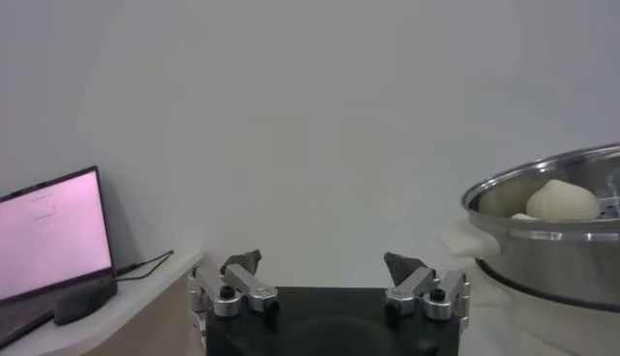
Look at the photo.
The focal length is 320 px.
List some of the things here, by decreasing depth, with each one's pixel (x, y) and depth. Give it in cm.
- laptop: [54, 241]; 68.3 cm
- black computer mouse: [78, 304]; 46.6 cm
- white steamed bun: [557, 199]; 40.8 cm
- metal steamer pot: [577, 264]; 24.6 cm

